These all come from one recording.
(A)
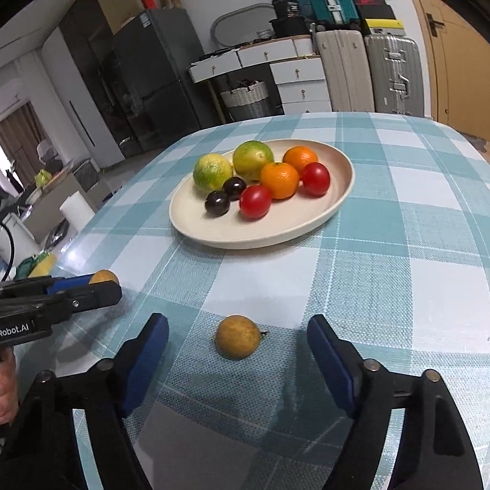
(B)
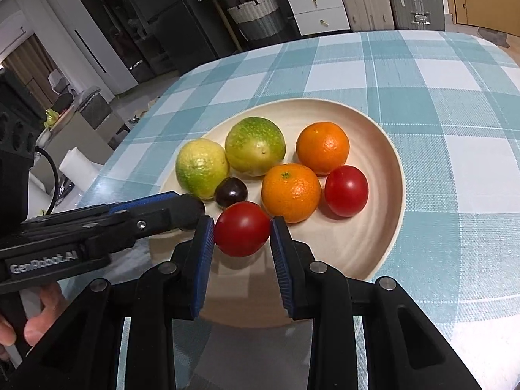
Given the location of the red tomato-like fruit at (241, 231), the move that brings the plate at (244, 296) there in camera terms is 0 centimeters left, 5 centimeters up and 2 centimeters back.
